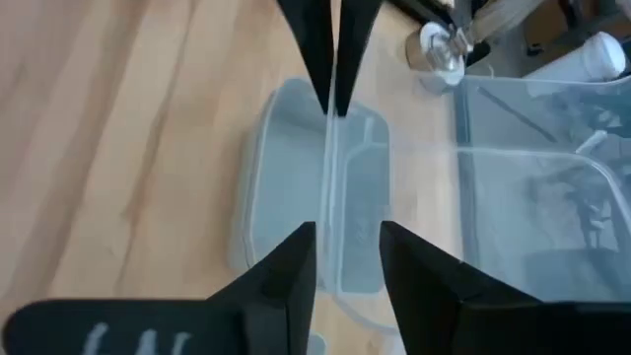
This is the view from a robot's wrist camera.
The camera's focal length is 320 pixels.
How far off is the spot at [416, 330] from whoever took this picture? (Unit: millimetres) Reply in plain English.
I'd say 78 mm.
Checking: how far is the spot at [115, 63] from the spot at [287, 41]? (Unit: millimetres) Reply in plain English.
It comes to 210 mm.
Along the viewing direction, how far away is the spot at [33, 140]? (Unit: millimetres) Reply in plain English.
258 mm, roughly.
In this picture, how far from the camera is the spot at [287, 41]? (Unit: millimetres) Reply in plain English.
Roughly 425 mm from the viewpoint.
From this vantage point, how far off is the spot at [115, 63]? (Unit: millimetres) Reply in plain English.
304 mm from the camera.
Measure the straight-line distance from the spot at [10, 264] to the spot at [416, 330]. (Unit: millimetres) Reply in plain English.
I'd say 300 mm.
